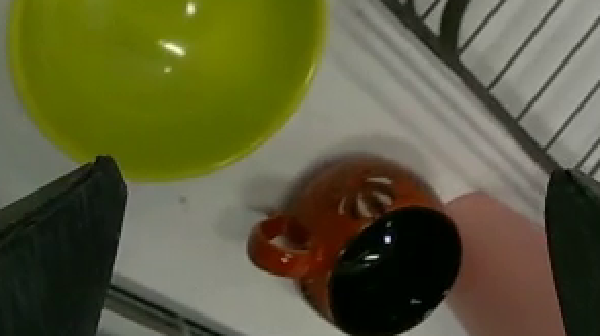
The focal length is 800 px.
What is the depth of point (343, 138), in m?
0.400
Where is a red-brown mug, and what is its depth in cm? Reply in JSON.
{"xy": [363, 234], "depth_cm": 35.6}
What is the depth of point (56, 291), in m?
0.120
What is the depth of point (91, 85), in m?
0.299
